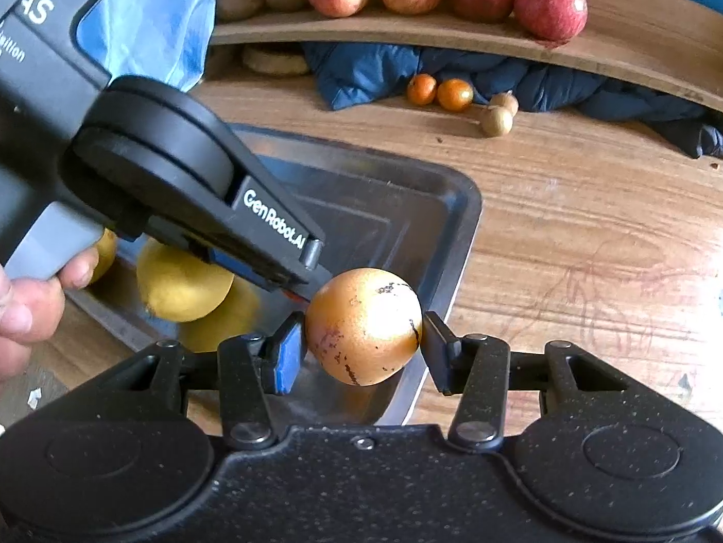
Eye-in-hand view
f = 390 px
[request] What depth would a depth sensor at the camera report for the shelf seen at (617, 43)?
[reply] about 29.2 cm
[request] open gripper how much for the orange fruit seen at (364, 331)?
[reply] about 4.1 cm
